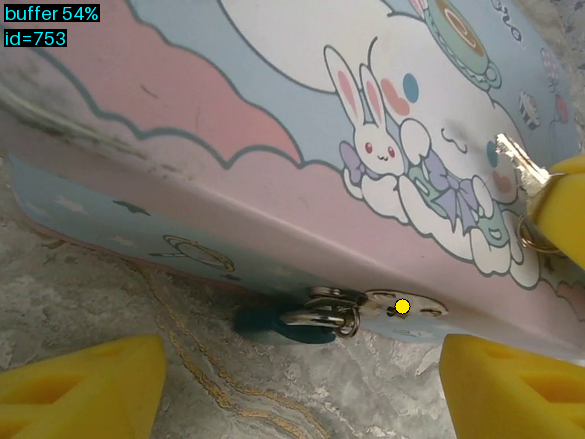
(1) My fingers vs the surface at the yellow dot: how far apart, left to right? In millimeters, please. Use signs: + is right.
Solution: +24
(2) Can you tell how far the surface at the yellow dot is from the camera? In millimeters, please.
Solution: 86
